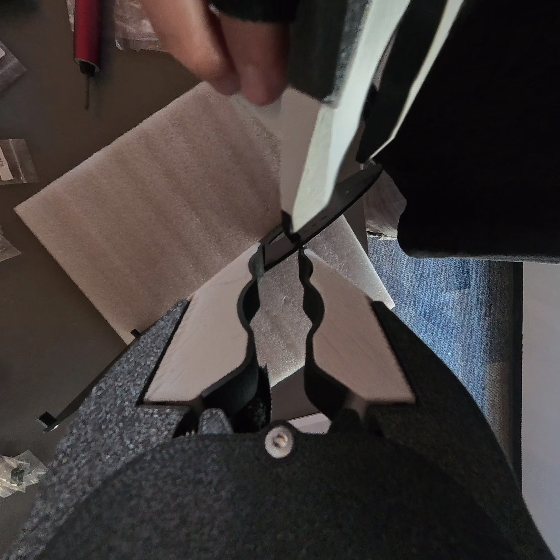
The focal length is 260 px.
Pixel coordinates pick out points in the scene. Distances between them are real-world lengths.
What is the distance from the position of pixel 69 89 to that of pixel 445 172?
423mm

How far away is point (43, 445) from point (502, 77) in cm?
61.1

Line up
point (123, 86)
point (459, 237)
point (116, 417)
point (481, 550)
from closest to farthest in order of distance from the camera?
point (481, 550) < point (116, 417) < point (123, 86) < point (459, 237)

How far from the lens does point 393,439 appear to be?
0.184 ft

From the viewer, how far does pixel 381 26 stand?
0.06m

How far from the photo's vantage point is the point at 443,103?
0.29 meters

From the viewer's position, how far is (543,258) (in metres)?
0.26

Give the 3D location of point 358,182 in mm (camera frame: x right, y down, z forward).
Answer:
(53, -67, 174)

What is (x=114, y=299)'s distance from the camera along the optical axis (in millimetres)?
284

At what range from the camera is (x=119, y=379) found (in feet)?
0.23

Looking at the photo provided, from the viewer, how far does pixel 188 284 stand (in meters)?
0.29

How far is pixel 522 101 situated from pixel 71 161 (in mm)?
422

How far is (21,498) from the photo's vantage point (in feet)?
1.06

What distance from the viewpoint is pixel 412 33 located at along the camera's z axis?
0.10m

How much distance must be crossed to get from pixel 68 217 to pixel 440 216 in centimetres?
45.1

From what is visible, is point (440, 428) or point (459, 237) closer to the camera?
point (440, 428)

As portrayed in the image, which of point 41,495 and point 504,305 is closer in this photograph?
point 41,495

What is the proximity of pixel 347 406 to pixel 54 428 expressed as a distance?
390mm

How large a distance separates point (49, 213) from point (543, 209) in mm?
479

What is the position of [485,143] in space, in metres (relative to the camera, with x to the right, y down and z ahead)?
(0.213, -0.142, 0.263)

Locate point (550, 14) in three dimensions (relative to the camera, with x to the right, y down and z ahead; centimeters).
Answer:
(19.7, -19.3, 18.1)

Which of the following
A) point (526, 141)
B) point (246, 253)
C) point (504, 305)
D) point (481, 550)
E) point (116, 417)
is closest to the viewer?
point (481, 550)
